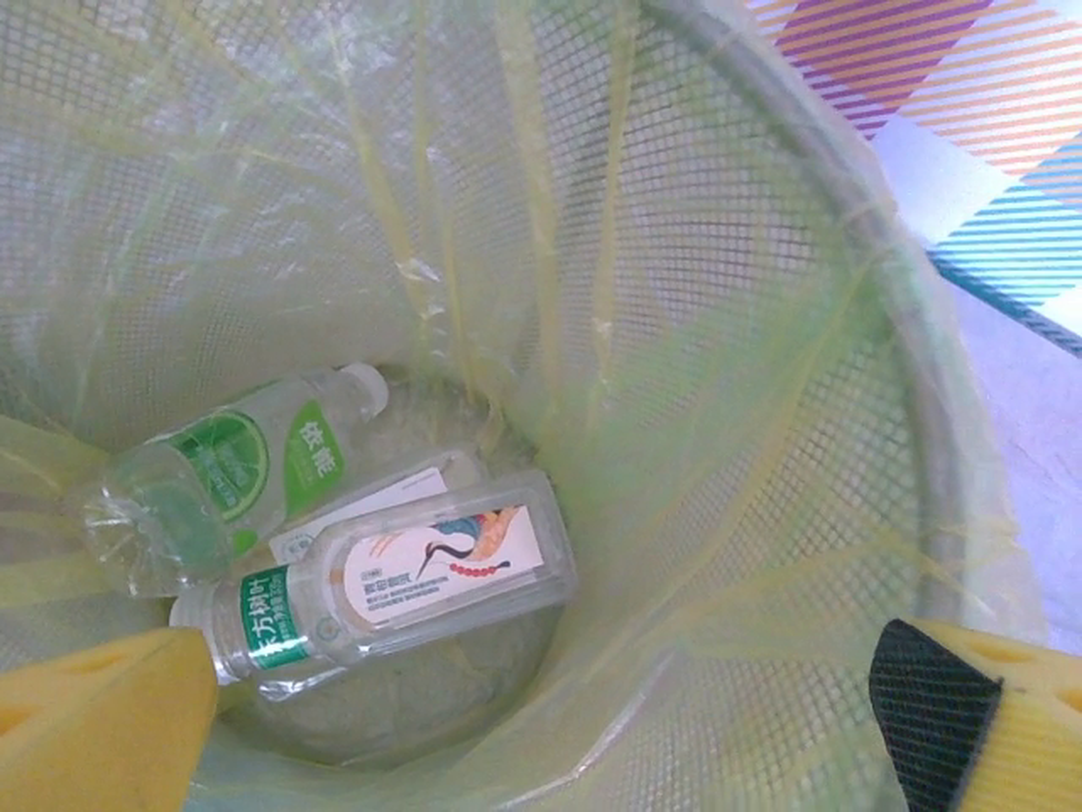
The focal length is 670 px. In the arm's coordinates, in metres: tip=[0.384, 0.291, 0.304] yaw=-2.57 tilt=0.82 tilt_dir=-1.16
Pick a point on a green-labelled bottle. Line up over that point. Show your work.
Green-labelled bottle: at (239, 466)
Where the gripper would land: (455, 655)
Gap right in the image ≈ -0.095 m
Gap up in the image ≈ 0.074 m
Image right, in the arm's axes = (cos(yaw), sin(yaw)) = (cos(-2.57), sin(-2.57)) = (-0.841, -0.541)
Image up, in the arm's axes = (-sin(yaw), cos(yaw)) = (0.541, -0.841)
Move = gap right · image right + gap up · image up = -0.095 · (-0.841, -0.541) + 0.074 · (0.541, -0.841) = (0.120, -0.011) m
Target = tip + move = (0.384, 0.291) + (0.120, -0.011) = (0.504, 0.280) m
Length of the move = √(0.120² + (-0.011)²) = 0.121 m
Lined up already (within 0.02 m)? 0.121 ≥ 0.02, so no
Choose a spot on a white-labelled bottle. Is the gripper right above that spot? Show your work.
White-labelled bottle: at (425, 567)
Where the gripper would land: (455, 655)
Gap right in the image ≈ -0.017 m
Gap up in the image ≈ 0.032 m
Image right, in the arm's axes = (cos(yaw), sin(yaw)) = (cos(-2.57), sin(-2.57)) = (-0.841, -0.541)
Image up, in the arm's axes = (-sin(yaw), cos(yaw)) = (0.541, -0.841)
Move = gap right · image right + gap up · image up = -0.017 · (-0.841, -0.541) + 0.032 · (0.541, -0.841) = (0.032, -0.018) m
Target = tip + move = (0.384, 0.291) + (0.032, -0.018) = (0.416, 0.273) m
Length of the move = √(0.032² + (-0.018)²) = 0.037 m
Lined up (within 0.02 m)? 0.037 ≥ 0.02, so no
